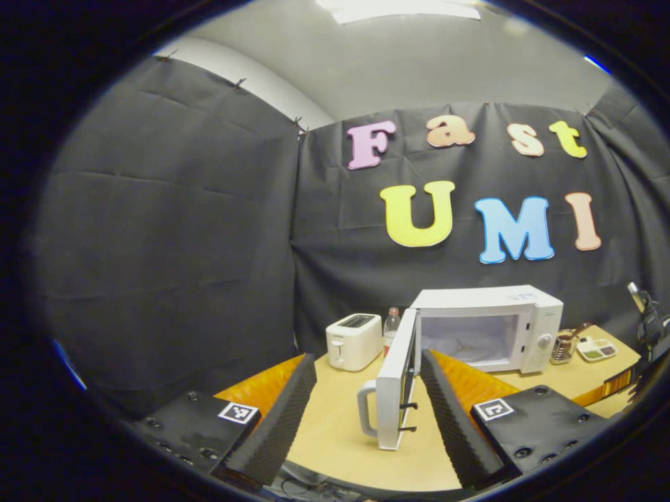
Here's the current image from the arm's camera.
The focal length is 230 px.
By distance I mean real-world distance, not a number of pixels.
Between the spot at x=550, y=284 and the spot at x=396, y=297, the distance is 75.2 cm.
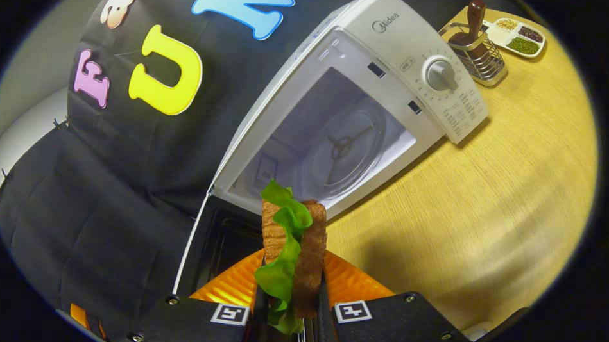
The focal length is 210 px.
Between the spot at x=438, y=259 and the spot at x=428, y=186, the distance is 12.0 cm.
